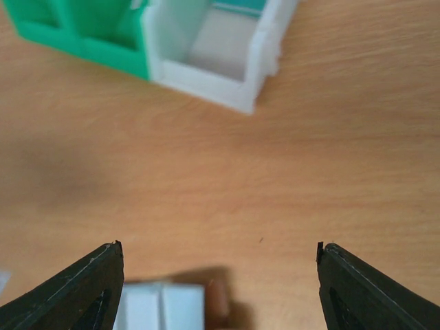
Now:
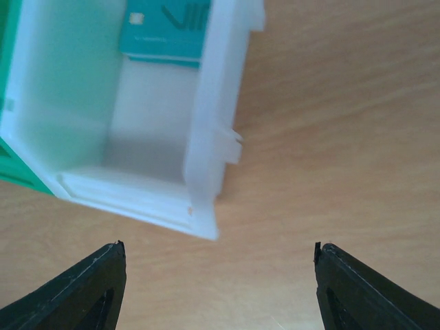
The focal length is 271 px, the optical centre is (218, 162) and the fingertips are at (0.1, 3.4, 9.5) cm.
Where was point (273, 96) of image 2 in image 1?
[305, 42]
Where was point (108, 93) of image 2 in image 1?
[196, 23]
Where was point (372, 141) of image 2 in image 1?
[363, 77]
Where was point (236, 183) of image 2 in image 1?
[268, 95]
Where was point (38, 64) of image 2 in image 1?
out of view
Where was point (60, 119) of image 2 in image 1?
[170, 24]
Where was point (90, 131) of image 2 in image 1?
[181, 42]
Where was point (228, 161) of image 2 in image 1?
[269, 73]
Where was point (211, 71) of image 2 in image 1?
out of view
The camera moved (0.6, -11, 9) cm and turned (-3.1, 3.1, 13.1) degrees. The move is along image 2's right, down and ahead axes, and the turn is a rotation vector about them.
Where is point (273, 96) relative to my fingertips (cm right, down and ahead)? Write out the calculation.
Same point in image 1: (305, 42)
Lens distortion: small
Corrected for the turn = (305, 42) rotated by (3.1, -3.1, -13.1) degrees = (260, 10)
Shift in y = 10 − 96 = -86 px
Pixels from centre = 10 − 162 = -152 px
Depth = (focal length × move down − pixels from centre × move ahead) / shift = (271 × (-11) − (-152) × 9) / (-86) = (-2981 − (-1368)) / (-86) = -1613 / (-86) = 18.8 cm
Right of the camera = (x − centre x) × depth / focal length = (273 − 218) × 18.8 / 271 = 3.8 cm
Down from the camera = (y − centre y) × depth / focal length = (96 − 162) × 18.8 / 271 = -4.6 cm
From the fingertips = (right, down, depth) − fingertips = (3.8, -4.6, 18.8) − (0.1, 3.4, 9.5) = (3.7, -8.0, 9.3) cm
If I closed now, would that point be between the fingertips? no
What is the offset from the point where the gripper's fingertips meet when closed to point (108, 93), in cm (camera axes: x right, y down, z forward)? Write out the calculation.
Same point in image 1: (196, 23)
Lens distortion: small
Corrected for the turn = (196, 23) rotated by (3.1, -3.1, -13.1) degrees = (146, 13)
Shift in y = 13 − 93 = -80 px
Pixels from centre = 13 − 162 = -149 px
Depth = (focal length × move down − pixels from centre × move ahead) / shift = (271 × (-11) − (-149) × 9) / (-80) = (-2981 − (-1341)) / (-80) = -1640 / (-80) = 20.5 cm
Right of the camera = (x − centre x) × depth / focal length = (108 − 218) × 20.5 / 271 = -8.3 cm
Down from the camera = (y − centre y) × depth / focal length = (93 − 162) × 20.5 / 271 = -5.2 cm
From the fingertips = (right, down, depth) − fingertips = (-8.3, -5.2, 20.5) − (0.1, 3.4, 9.5) = (-8.4, -8.6, 11.0) cm
If I closed now, would that point be between the fingertips? no
